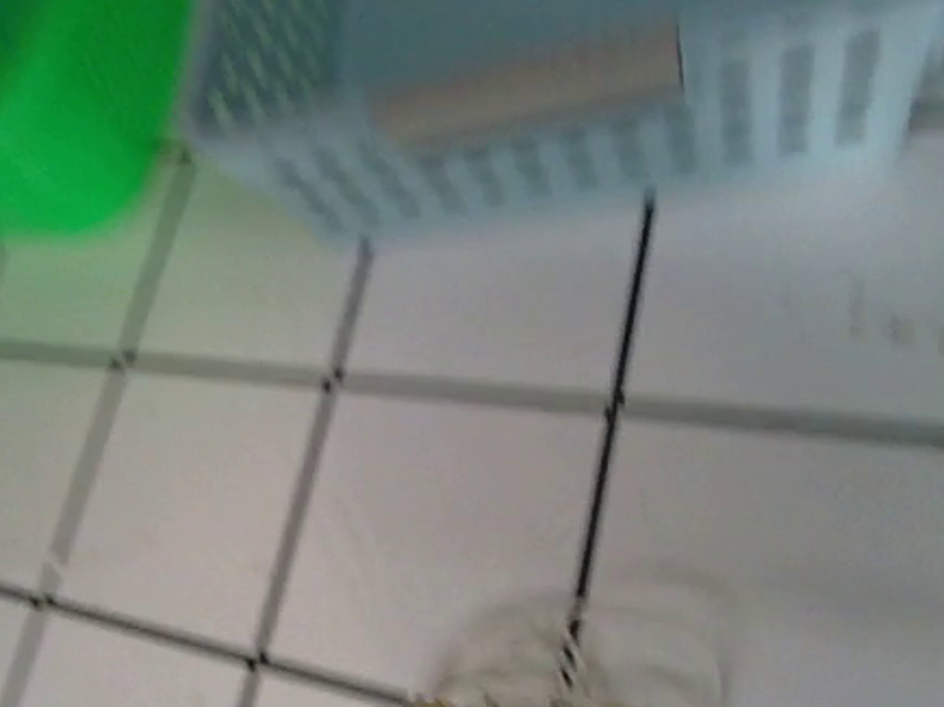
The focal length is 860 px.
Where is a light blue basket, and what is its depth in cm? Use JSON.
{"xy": [452, 40], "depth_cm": 33.0}
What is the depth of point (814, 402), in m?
0.239
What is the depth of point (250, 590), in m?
0.292
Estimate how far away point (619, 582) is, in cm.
24.5
